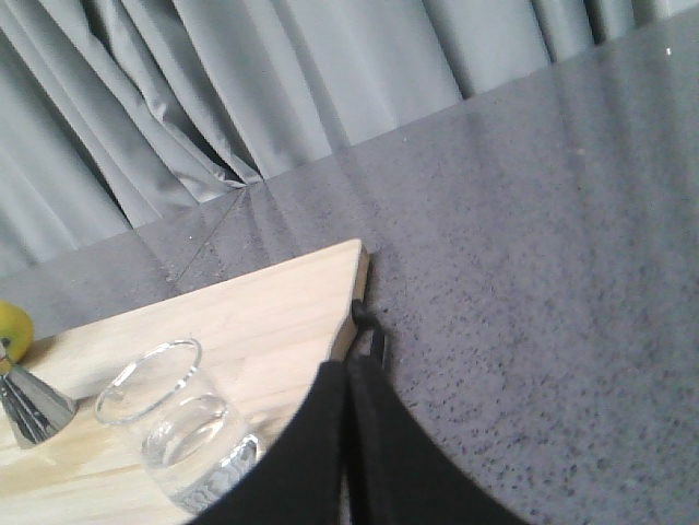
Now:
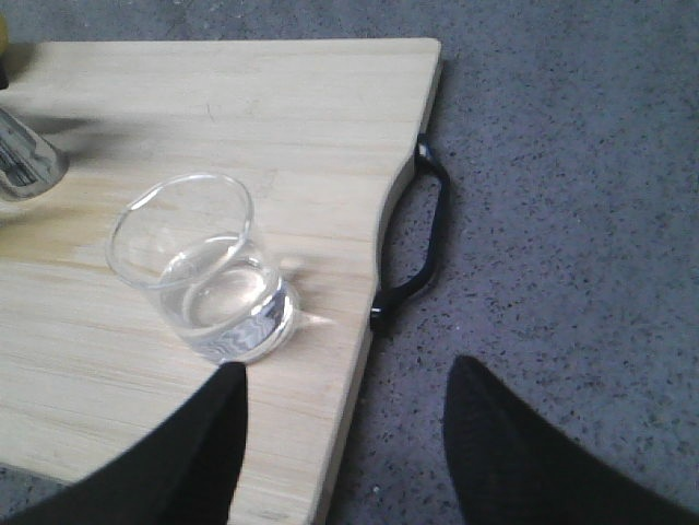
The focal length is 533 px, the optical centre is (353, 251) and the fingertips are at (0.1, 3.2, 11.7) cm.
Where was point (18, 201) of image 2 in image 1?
[34, 446]
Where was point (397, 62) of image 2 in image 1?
[330, 260]
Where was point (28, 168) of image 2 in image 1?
[47, 417]
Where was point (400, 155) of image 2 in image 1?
[338, 318]
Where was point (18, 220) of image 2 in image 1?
[33, 459]
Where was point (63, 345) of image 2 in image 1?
out of view
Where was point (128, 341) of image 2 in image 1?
[124, 521]
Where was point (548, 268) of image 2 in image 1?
[470, 365]
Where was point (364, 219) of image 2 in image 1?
[314, 368]
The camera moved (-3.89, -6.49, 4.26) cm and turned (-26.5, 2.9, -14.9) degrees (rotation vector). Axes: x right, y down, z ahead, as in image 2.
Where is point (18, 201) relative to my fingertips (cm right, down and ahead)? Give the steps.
Match in image 1: (34, 446)
Lens distortion: small
Corrected for the turn = (34, 446) rotated by (26.5, -2.9, 14.9) degrees = (-4, 104)
Shift in y = 104 - 201 = -97 px
Pixels from centre = 104 - 251 = -147 px
Depth = (focal length * move down - pixels from centre * move ahead) / shift = (533 * (-6.49) - (-147) * 4.26) / (-97) = (-3459.17 - (-626.22)) / (-97) = -2832.95 / (-97) = 29.2 cm
Right of the camera ~ -18.2 cm
Down from the camera ~ -2.7 cm
Offset = (right, down, depth) - fingertips = (-18.2, -2.7, 29.2) - (0.1, 3.2, 11.7) = (-18.3, -5.9, 17.5) cm
Is that point where the fingertips would close? no
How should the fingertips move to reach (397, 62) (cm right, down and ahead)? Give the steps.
Match in image 1: (330, 260)
Lens distortion: small
Corrected for the turn = (330, 260) rotated by (26.5, -2.9, 14.9) degrees = (332, -12)
Shift in y = -12 - 62 = -74 px
Pixels from centre = -12 - 251 = -263 px
Depth = (focal length * move down - pixels from centre * move ahead) / shift = (533 * (-6.49) - (-263) * 4.26) / (-74) = (-3459.17 - (-1120.38)) / (-74) = -2338.79 / (-74) = 31.6 cm
Right of the camera = (x - centre x) * depth / focal length = (397 - 353) * 31.6 / 533 = 2.6 cm
Down from the camera = (y - centre y) * depth / focal length = (62 - 251) * 31.6 / 533 = -11.2 cm
Offset = (right, down, depth) - fingertips = (2.6, -11.2, 31.6) - (0.1, 3.2, 11.7) = (2.5, -14.4, 19.9) cm
Is that point where the fingertips would close? no
